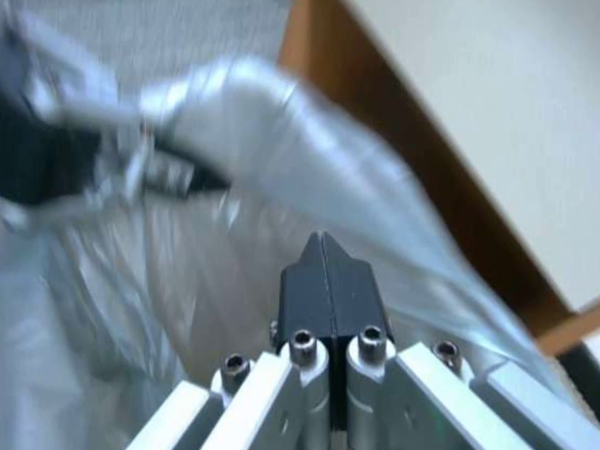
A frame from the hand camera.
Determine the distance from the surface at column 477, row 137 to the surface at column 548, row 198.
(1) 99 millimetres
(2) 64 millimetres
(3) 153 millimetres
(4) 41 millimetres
2

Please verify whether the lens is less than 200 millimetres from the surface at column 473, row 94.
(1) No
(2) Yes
1

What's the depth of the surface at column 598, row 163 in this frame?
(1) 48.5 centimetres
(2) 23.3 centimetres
2

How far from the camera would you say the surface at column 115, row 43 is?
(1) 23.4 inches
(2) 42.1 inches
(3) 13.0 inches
1

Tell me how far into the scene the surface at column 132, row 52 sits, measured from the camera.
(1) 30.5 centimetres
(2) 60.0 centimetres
2

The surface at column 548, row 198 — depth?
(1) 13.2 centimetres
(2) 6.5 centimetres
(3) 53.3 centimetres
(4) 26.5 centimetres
4

